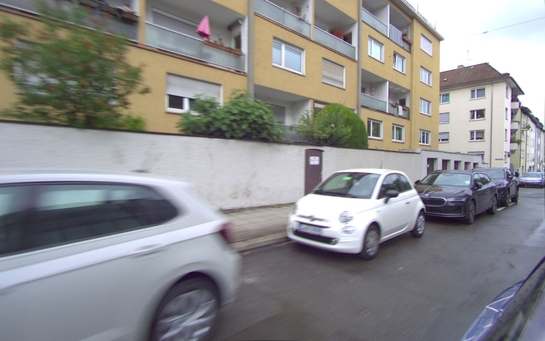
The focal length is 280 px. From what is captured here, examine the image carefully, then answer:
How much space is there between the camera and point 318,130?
10642mm

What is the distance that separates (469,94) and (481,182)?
1624 inches

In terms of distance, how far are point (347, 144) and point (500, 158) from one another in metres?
37.7

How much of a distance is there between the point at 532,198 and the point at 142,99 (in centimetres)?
1942

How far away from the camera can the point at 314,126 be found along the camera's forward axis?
10.7 m

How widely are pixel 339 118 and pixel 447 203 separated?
17.3 ft

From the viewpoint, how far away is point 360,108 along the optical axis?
18.6m

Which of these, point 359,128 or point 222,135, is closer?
point 222,135

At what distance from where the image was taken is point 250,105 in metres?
8.25

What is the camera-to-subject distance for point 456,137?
139ft

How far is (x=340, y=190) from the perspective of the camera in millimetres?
5305

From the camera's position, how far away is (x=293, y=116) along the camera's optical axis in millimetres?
16576

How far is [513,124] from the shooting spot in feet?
134

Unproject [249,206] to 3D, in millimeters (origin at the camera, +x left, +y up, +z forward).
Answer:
(600, -1149, 8594)

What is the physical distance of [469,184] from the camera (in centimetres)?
840

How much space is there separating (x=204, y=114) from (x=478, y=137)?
45.6 meters

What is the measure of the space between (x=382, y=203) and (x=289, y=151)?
5130mm

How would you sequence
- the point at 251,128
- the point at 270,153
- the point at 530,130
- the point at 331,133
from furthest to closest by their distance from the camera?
the point at 530,130
the point at 331,133
the point at 270,153
the point at 251,128

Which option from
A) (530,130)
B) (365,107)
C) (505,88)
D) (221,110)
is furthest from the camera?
(530,130)

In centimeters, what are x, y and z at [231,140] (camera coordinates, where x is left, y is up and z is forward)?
(109, 74, 819)

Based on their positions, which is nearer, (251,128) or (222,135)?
(222,135)

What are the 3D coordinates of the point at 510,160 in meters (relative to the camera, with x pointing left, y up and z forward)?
(-34.12, 0.96, 39.86)

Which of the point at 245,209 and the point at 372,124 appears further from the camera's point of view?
the point at 372,124
